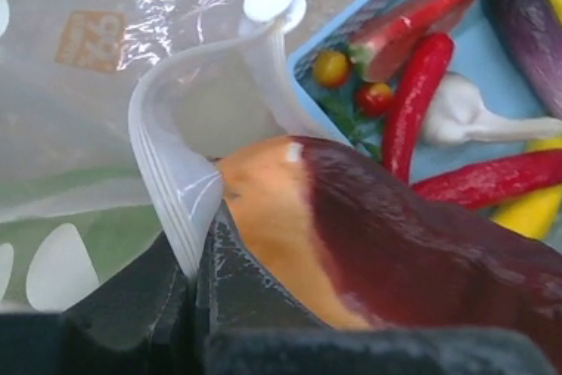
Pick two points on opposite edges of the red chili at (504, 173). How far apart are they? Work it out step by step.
Physical size ≈ 2.6 cm
Edges: (500, 158), (512, 196)
Apparent size = sqrt((512 - 500)^2 + (196 - 158)^2) = 40 px
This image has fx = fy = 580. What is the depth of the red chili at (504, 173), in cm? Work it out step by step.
Distance from the camera = focal length * physical size / apparent size = 580 * 2.6 / 40 = 37.7 cm
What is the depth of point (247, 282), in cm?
9.0
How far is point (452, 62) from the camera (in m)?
0.440
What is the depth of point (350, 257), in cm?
17.0
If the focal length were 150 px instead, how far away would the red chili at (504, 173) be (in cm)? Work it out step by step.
Distance from the camera = focal length * physical size / apparent size = 150 * 2.6 / 40 = 9.8 cm
